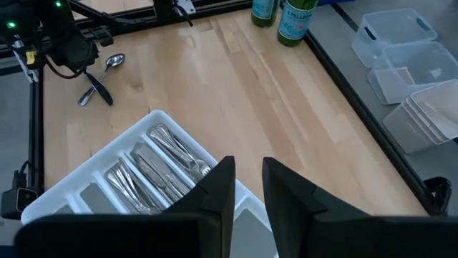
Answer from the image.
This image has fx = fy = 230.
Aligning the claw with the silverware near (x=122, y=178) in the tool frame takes 23.0 centimeters left and 20.3 centimeters down.
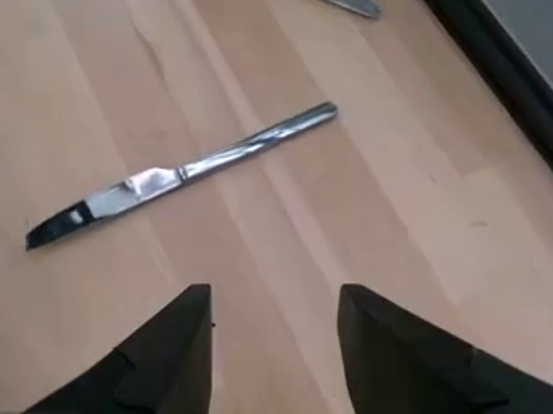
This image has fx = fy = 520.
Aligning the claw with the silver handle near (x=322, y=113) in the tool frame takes 5.2 centimeters right and 0.3 centimeters up.
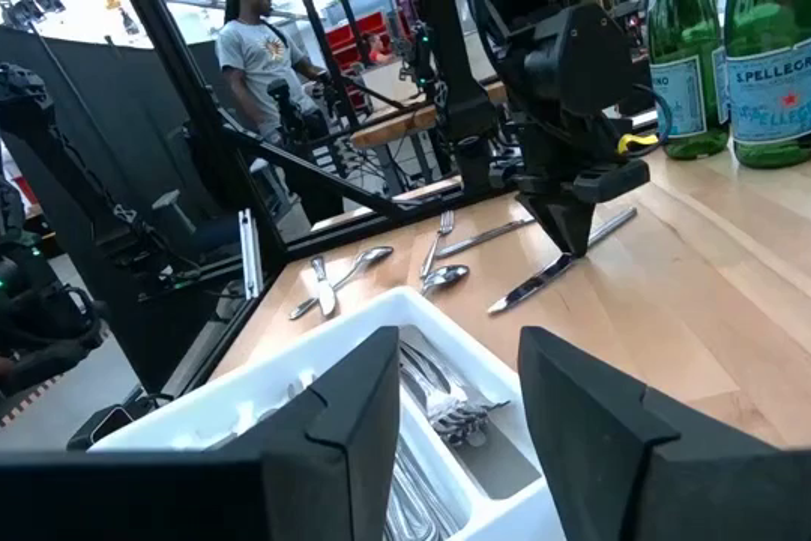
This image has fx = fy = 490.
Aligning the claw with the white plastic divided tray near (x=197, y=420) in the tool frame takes 20.4 centimeters left and 21.6 centimeters down.
